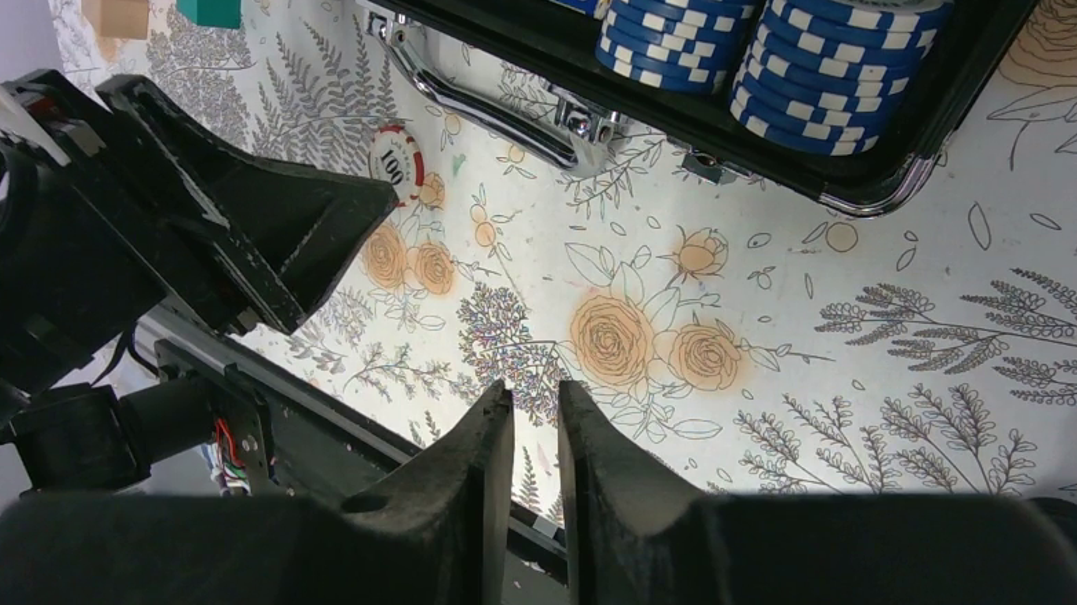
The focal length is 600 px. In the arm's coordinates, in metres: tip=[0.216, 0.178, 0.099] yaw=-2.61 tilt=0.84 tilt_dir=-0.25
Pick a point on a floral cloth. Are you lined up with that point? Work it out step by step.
Floral cloth: pixel (822, 353)
Going straight down, the gripper lands at: (699, 302)
Error right in the picture ≈ 0.045 m
Error up in the picture ≈ -0.009 m
Picture right, in the arm's axes = (cos(yaw), sin(yaw)) = (cos(-2.61), sin(-2.61)) = (-0.862, -0.507)
Picture up, in the arm's axes = (-sin(yaw), cos(yaw)) = (0.507, -0.862)
Move = error right × picture right + error up × picture up = 0.045 × (-0.862, -0.507) + (-0.009) × (0.507, -0.862) = (-0.043, -0.015) m
Goal = tip + move = (0.216, 0.178) + (-0.043, -0.015) = (0.173, 0.163) m
Length of the move = √((-0.043)² + (-0.015)²) = 0.046 m
Lined up (within 0.02 m)? 0.046 ≥ 0.02, so no
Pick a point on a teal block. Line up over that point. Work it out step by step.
Teal block: pixel (222, 11)
Going straight down, the gripper lands at: (699, 302)
Error right in the picture ≈ -0.305 m
Error up in the picture ≈ 0.127 m
Picture right, in the arm's axes = (cos(yaw), sin(yaw)) = (cos(-2.61), sin(-2.61)) = (-0.862, -0.507)
Picture up, in the arm's axes = (-sin(yaw), cos(yaw)) = (0.507, -0.862)
Move = error right × picture right + error up × picture up = -0.305 × (-0.862, -0.507) + 0.127 × (0.507, -0.862) = (0.327, 0.045) m
Goal = tip + move = (0.216, 0.178) + (0.327, 0.045) = (0.543, 0.223) m
Length of the move = √(0.327² + 0.045²) = 0.330 m
Lined up already (within 0.02 m)? 0.330 ≥ 0.02, so no
